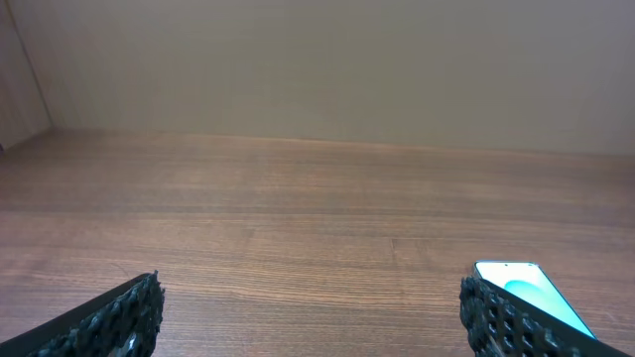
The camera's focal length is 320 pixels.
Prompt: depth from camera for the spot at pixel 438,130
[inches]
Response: about 24.1 in

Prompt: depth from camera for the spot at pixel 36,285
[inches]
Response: about 12.0 in

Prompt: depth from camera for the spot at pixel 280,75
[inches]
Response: about 22.5 in

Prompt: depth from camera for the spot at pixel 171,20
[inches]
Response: about 20.9 in

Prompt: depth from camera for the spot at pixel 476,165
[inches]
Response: about 22.1 in

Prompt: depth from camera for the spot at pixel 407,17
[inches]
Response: about 20.2 in

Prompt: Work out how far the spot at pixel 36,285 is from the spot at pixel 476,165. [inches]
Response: about 24.3 in

